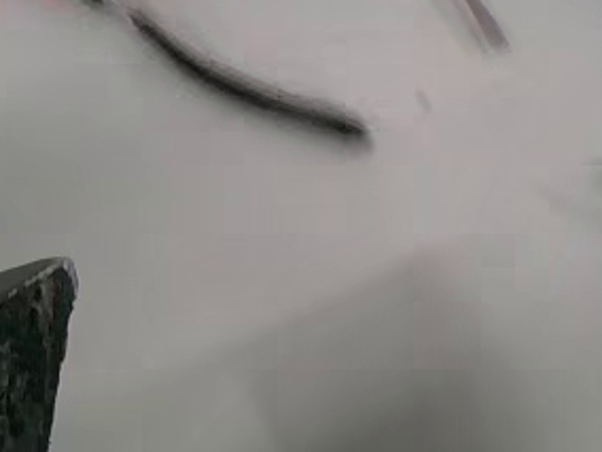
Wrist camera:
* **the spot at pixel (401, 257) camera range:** 149 millimetres.
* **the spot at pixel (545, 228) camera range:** 155 millimetres.
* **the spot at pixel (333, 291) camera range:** 144 millimetres.
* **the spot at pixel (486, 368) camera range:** 137 millimetres.
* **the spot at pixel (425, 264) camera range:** 149 millimetres.
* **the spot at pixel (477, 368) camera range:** 137 millimetres.
